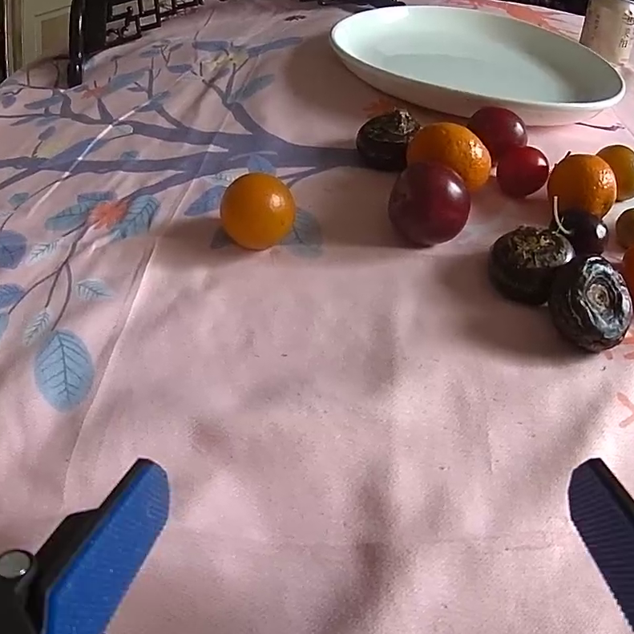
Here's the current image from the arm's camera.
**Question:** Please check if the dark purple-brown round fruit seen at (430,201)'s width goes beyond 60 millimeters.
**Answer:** No.

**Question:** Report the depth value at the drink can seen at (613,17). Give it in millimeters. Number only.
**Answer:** 433

